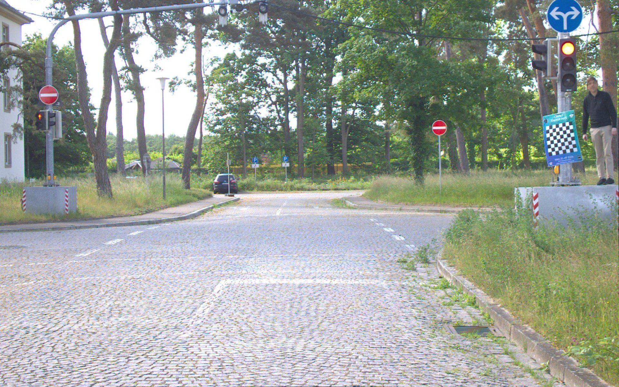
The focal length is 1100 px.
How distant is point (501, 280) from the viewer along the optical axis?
12.7 meters

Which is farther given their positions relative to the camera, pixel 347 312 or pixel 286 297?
pixel 286 297

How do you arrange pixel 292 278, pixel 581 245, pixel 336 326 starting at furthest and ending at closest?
pixel 292 278, pixel 581 245, pixel 336 326

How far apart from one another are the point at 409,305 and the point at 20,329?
427 centimetres

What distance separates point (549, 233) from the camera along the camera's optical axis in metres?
15.0

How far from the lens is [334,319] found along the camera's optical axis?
11200 mm

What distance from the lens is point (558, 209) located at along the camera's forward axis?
17.5 m

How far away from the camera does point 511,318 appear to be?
36.6 feet

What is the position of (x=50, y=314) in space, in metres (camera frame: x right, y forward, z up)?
(-2.85, 12.28, -1.37)

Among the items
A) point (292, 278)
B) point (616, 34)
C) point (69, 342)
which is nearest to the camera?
point (69, 342)

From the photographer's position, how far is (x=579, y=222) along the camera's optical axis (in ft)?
47.7

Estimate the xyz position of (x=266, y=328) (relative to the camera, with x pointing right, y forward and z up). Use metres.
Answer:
(-0.40, 10.58, -1.32)

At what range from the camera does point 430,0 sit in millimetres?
45449

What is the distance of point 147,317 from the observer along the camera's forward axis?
37.3ft

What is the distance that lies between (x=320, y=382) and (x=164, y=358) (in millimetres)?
1533

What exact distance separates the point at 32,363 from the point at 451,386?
337cm

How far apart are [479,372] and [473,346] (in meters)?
1.42

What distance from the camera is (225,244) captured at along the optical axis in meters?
22.4

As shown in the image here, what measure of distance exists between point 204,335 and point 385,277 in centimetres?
597

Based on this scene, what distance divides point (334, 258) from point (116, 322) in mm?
7896

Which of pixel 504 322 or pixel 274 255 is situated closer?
pixel 504 322

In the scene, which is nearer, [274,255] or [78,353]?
[78,353]

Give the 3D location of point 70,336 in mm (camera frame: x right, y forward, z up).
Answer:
(-2237, 10407, -1371)
